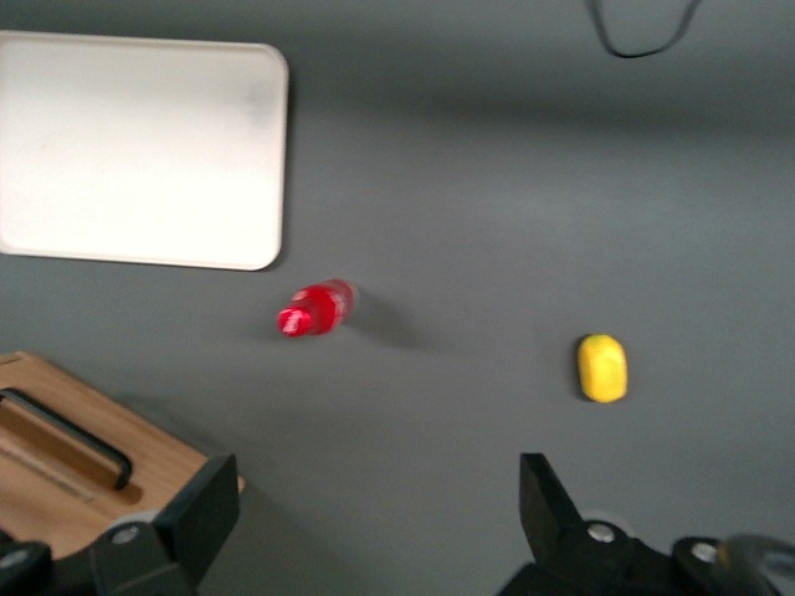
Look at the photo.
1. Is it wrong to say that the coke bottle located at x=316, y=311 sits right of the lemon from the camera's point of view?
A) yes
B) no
A
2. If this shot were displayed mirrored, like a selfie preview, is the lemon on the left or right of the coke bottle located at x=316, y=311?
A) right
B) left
B
